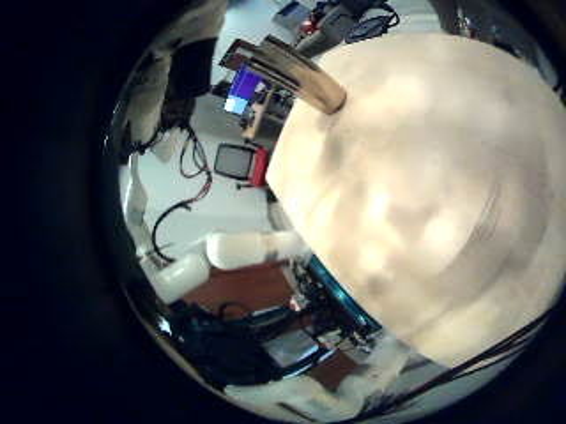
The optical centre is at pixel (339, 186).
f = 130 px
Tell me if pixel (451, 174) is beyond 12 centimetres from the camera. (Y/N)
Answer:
Y
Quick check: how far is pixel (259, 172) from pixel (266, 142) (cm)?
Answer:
Close to 112.9 centimetres.
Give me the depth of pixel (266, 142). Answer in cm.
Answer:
Estimated at 224.3 centimetres.
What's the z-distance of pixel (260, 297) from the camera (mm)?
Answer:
I'd say 1047 millimetres.
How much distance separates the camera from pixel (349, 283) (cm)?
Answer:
The camera is 24.2 centimetres from pixel (349, 283).
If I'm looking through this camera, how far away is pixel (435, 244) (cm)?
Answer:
16.0 centimetres from the camera.
